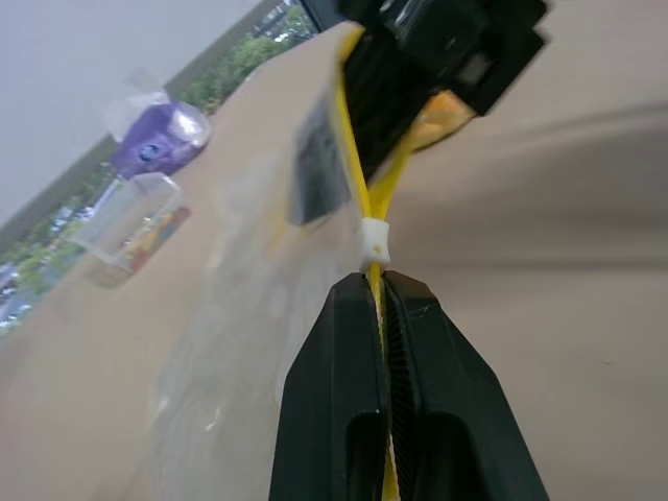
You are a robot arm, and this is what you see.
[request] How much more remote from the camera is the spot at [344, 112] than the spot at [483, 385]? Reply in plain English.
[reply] Roughly 2.5 inches farther from the camera.
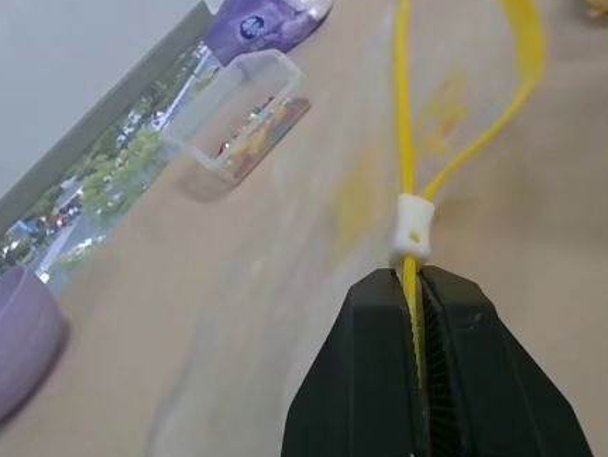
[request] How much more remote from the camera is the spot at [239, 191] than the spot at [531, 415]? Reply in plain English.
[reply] Roughly 12.0 inches farther from the camera.
